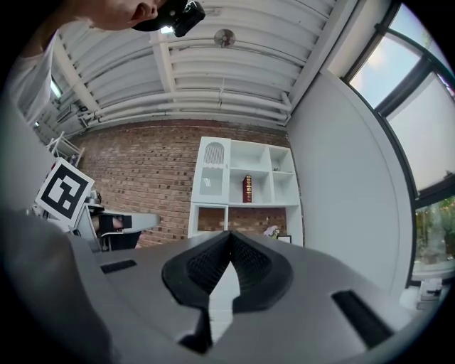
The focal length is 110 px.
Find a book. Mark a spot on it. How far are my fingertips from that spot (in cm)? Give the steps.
Where the fingertips would meet: pixel (222, 230), depth ≈ 10.7 cm
Book: pixel (247, 188), depth ≈ 98.0 cm
Forward = object depth − fingertip depth = 98.0 − 10.7 = 87.3 cm
Right of the fingertips ≈ 17.7 cm
Down from the fingertips ≈ 2.6 cm
Distance = √(forward² + right² + down²) = √(87.3² + 17.7² + 2.6²) = 89.1 cm
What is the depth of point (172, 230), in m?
0.986
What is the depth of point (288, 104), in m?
1.204
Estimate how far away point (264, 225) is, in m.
1.115
